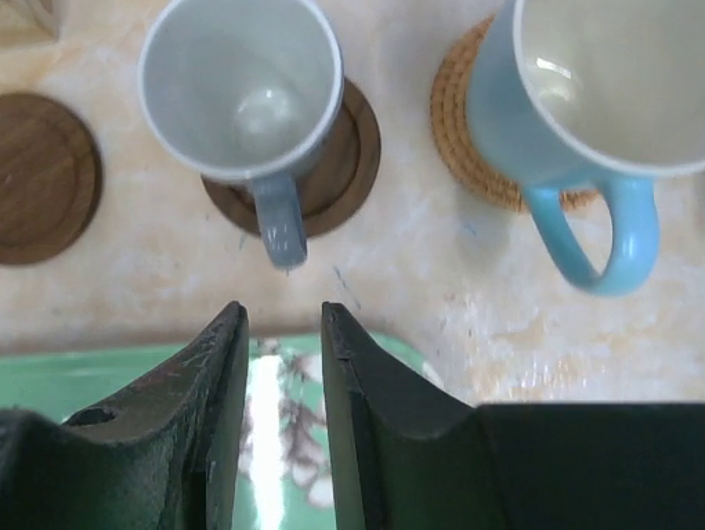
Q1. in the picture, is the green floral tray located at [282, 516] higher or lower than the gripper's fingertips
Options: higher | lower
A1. lower

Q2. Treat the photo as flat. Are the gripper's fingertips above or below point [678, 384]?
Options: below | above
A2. above

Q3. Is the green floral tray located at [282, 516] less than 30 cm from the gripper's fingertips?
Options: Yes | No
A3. Yes

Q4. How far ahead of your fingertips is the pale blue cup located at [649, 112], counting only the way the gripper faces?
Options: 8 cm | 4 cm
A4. 8 cm

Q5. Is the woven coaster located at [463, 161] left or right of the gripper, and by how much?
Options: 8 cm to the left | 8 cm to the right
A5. 8 cm to the right

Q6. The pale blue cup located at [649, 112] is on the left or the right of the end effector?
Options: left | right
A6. right

